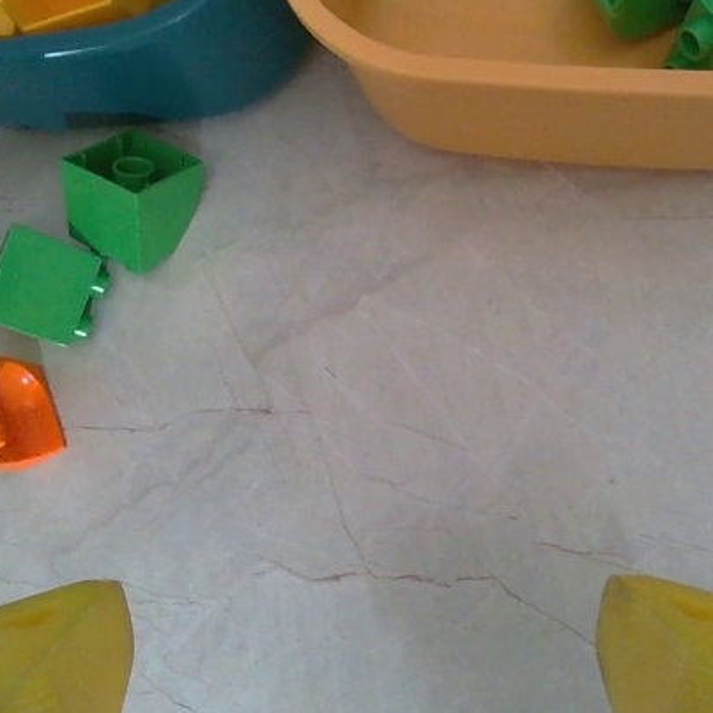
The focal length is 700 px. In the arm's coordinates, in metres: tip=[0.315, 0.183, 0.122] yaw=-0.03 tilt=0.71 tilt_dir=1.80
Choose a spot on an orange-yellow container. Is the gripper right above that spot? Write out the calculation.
Orange-yellow container: at (572, 103)
Where the gripper would land: (442, 557)
Gap right in the picture ≈ 0.038 m
Gap up in the picture ≈ 0.100 m
Picture right, in the arm's axes = (cos(yaw), sin(yaw)) = (cos(-0.03), sin(-0.03)) = (1.000, -0.030)
Picture up, in the arm's axes = (-sin(yaw), cos(yaw)) = (0.030, 1.000)
Move = gap right * picture right + gap up * picture up = 0.038 * (1.000, -0.030) + 0.100 * (0.030, 1.000) = (0.041, 0.099) m
New position = tip + move = (0.315, 0.183) + (0.041, 0.099) = (0.356, 0.282) m
Distance to move = sqrt(0.041^2 + 0.099^2) = 0.107 m
Lined up (within 0.02 m)? 0.107 >= 0.02, so no
